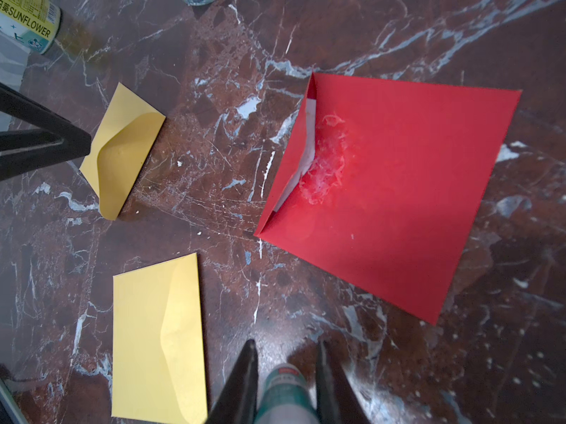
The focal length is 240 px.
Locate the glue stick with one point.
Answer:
[284,388]

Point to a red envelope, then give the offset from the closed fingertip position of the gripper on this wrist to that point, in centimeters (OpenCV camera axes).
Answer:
(394, 191), offset (5.9, -6.2, 3.3)

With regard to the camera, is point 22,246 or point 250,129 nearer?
point 250,129

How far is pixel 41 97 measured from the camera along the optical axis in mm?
393

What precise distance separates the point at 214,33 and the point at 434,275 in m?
0.25

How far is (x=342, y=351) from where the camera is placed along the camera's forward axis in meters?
0.13

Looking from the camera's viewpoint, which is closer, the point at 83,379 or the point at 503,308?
the point at 503,308

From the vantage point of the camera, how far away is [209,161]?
0.646 ft

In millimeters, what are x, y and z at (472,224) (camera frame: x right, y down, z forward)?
(90, 6, 112)

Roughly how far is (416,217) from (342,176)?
4.5 cm

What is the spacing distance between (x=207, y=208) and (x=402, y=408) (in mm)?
167

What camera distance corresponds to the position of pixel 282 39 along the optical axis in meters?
0.18

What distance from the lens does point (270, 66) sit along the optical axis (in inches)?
7.20

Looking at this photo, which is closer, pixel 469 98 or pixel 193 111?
pixel 469 98

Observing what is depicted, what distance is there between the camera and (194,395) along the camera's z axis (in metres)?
0.17

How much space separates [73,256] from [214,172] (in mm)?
211

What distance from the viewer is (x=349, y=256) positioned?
0.13 meters

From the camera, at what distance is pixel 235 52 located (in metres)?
0.20

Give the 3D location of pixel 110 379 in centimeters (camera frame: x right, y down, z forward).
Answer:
(-15.2, 13.8, 21.1)
